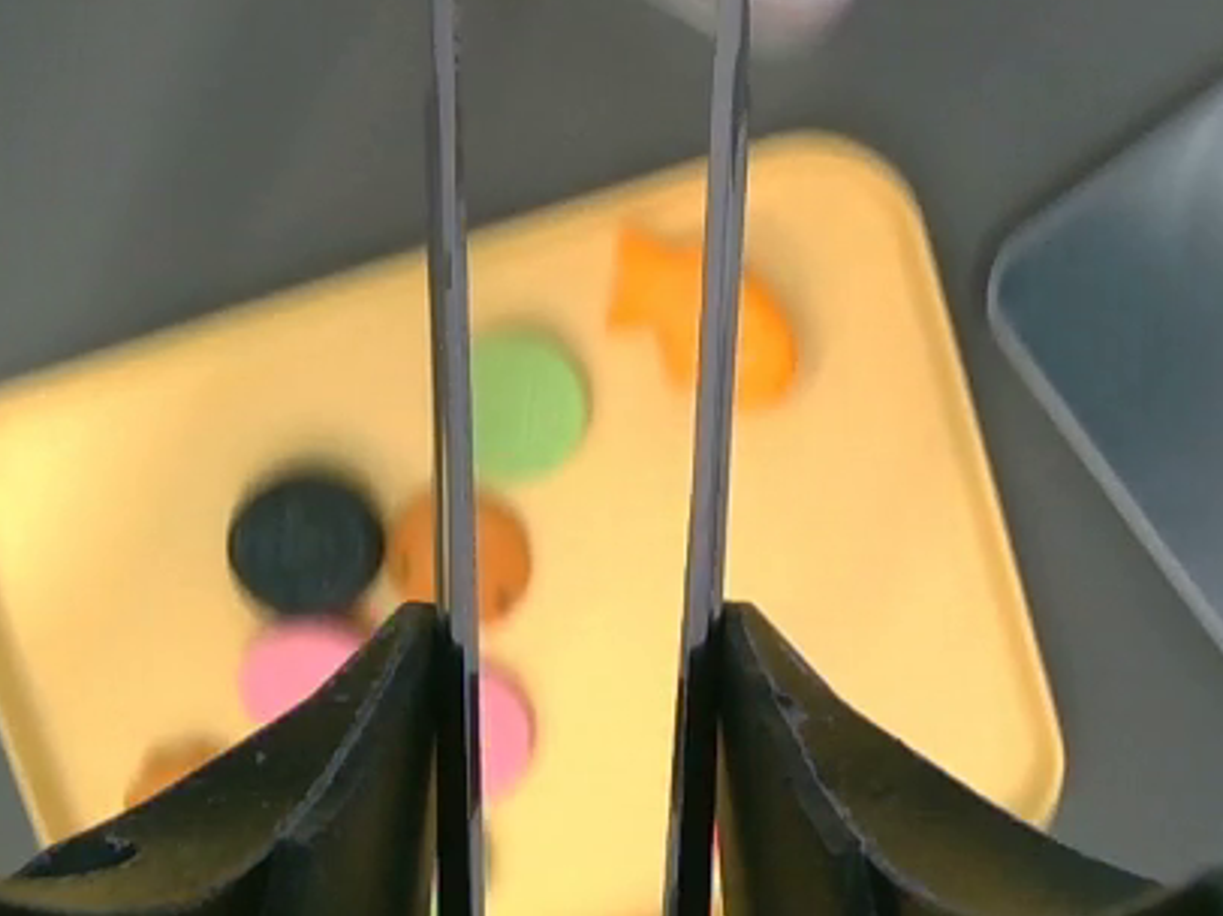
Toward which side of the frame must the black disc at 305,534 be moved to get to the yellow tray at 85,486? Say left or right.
left
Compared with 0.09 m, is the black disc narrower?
yes
